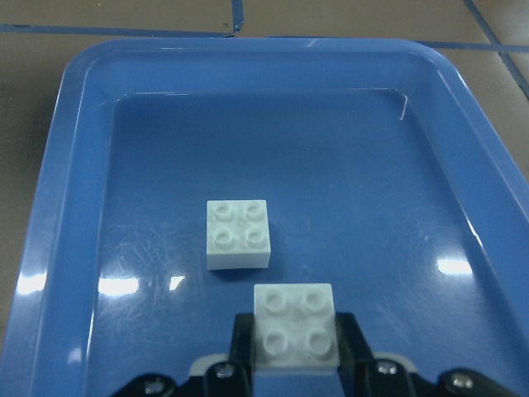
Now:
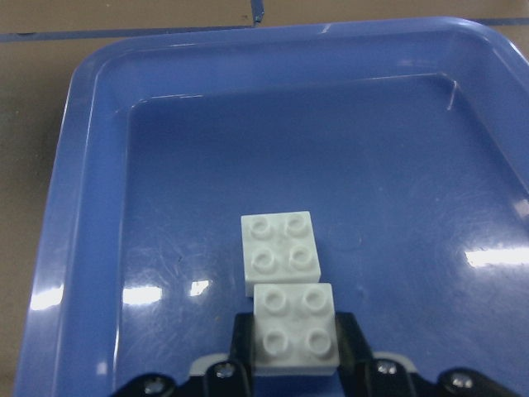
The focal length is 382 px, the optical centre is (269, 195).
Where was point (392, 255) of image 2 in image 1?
[334, 242]
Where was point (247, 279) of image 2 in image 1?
[208, 254]
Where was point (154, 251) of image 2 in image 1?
[130, 227]
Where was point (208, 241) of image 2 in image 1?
[178, 222]
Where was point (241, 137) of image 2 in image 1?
[214, 134]
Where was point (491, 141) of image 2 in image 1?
[431, 151]
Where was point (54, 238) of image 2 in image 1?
[43, 210]
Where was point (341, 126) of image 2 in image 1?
[303, 130]
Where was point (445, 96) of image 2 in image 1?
[397, 108]
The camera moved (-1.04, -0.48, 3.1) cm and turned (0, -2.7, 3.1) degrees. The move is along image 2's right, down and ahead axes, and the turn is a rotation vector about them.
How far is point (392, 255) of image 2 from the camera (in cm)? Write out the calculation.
Match in image 1: (334, 242)
Lens distortion: small
Corrected for the turn = (334, 242) rotated by (0, 2.7, -3.1) degrees = (355, 238)
Parallax in x = 355 − 392 = -37 px
Pixels from centre = 355 − 269 = 86 px
Depth = (focal length × move right − pixels from centre × move ahead) ÷ parallax = (382 × (-1.04) − 86 × 3.1) ÷ (-37) = (-397.28 − 266.6) ÷ (-37) = -663.88 ÷ (-37) = 17.9 cm
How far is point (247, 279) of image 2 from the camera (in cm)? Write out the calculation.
Match in image 1: (208, 254)
Lens distortion: small
Corrected for the turn = (208, 254) rotated by (0, 2.7, -3.1) degrees = (230, 256)
Parallax in y = 256 − 279 = -23 px
Pixels from centre = 256 − 195 = 61 px
Depth = (focal length × move down − pixels from centre × move ahead) ÷ parallax = (382 × (-0.48) − 61 × 3.1) ÷ (-23) = (-183.36 − 189.1) ÷ (-23) = -372.46 ÷ (-23) = 16.2 cm
